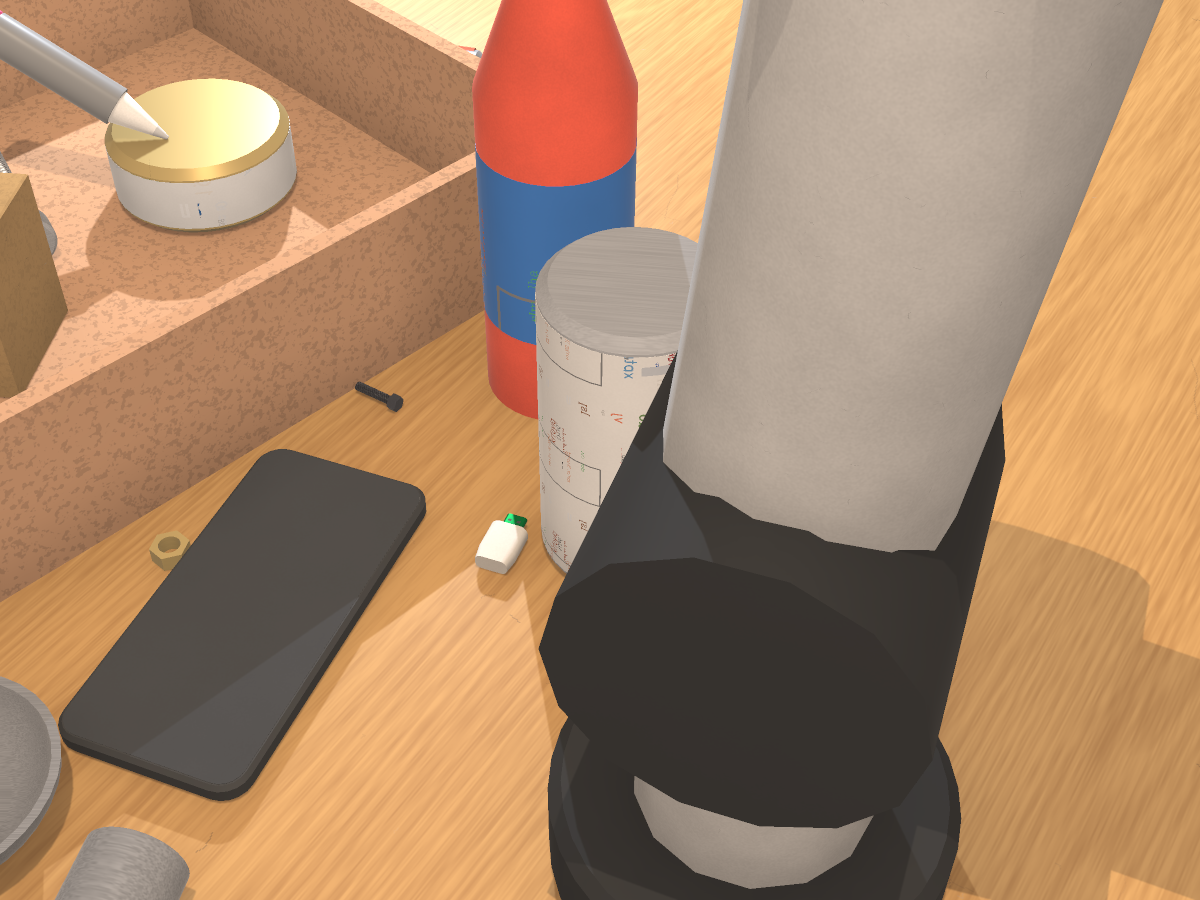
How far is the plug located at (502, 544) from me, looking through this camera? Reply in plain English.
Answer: It's 57.8 centimetres away.
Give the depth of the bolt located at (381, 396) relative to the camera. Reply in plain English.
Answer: The camera is 64.1 centimetres from the bolt located at (381, 396).
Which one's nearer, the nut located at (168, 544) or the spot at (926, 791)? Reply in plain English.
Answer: It's the spot at (926, 791).
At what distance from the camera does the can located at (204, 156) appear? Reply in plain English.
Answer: Estimated at 70.5 centimetres.
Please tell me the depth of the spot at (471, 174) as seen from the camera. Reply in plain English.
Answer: I'd say 63.6 centimetres.
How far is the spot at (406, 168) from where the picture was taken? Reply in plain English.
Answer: 76.2 centimetres from the camera.
